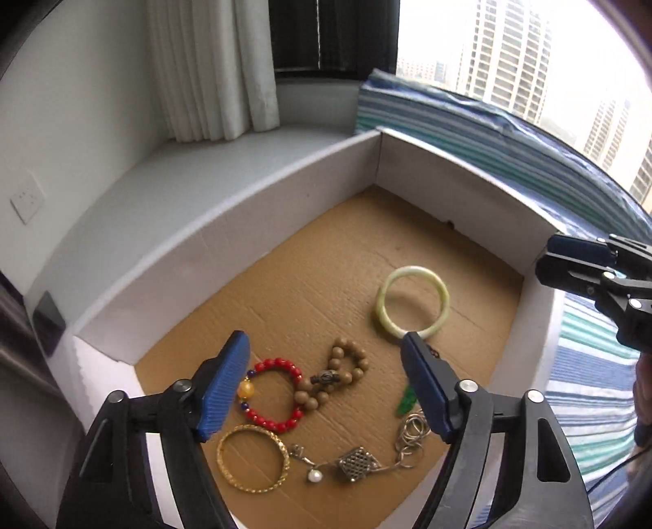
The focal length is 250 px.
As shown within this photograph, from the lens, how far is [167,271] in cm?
20.0

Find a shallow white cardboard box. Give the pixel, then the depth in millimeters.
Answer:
(228, 228), 233 millimeters

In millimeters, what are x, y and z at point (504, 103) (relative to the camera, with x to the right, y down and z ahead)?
(499, -460, 440)

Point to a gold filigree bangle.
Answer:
[253,458]

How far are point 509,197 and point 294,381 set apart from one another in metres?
0.320

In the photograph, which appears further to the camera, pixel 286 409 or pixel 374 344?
pixel 374 344

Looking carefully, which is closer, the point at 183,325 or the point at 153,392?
the point at 153,392

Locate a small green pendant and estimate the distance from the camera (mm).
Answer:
(406, 401), 193 mm

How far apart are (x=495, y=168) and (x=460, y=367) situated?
0.485 m

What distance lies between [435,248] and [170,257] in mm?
307

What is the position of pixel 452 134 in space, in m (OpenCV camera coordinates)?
(0.288, -0.302, 0.447)

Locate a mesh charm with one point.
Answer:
[355, 464]

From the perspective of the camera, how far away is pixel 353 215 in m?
0.346

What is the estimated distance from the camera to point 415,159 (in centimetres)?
31.2

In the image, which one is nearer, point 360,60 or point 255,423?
point 255,423

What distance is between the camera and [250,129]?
583 millimetres

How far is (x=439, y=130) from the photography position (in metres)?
0.453

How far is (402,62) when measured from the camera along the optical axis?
0.477 metres

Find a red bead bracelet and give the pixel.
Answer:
[274,394]

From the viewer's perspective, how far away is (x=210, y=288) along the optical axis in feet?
0.853

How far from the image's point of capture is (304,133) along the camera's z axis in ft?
1.787

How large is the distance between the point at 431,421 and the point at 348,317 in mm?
181

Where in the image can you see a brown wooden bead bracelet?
[338,377]
